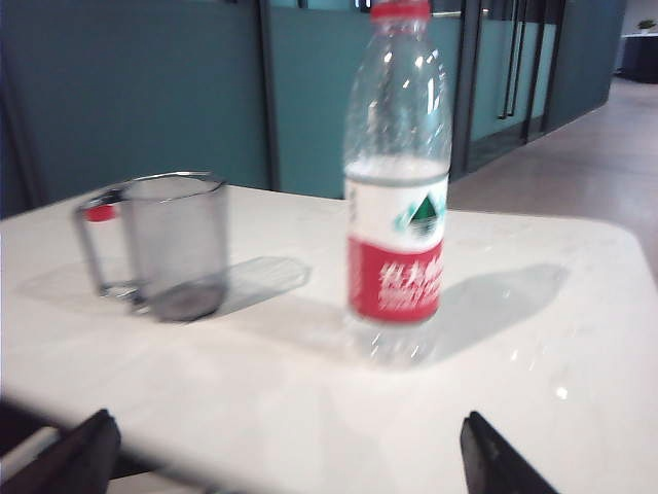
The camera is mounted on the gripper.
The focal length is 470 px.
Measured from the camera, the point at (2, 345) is 34.9 cm away.
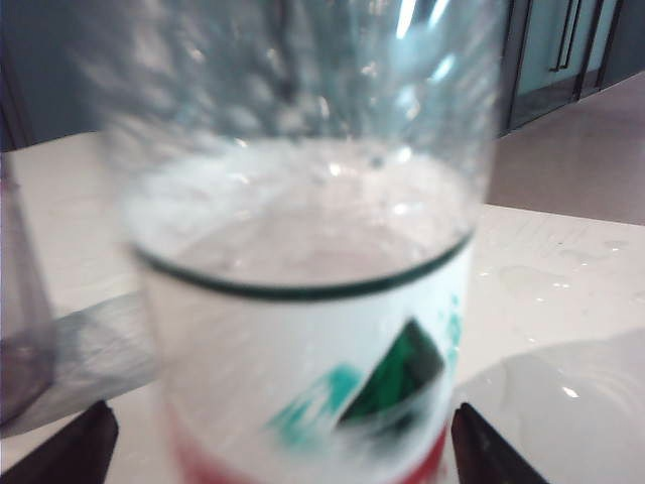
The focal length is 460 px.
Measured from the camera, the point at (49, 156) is 53.1 cm away.
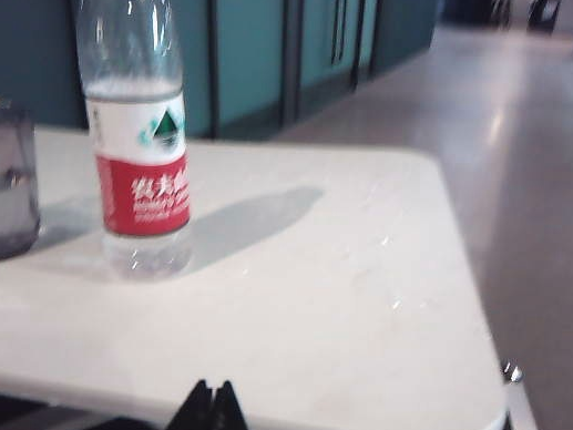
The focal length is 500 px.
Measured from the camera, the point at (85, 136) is 69.3 cm away.
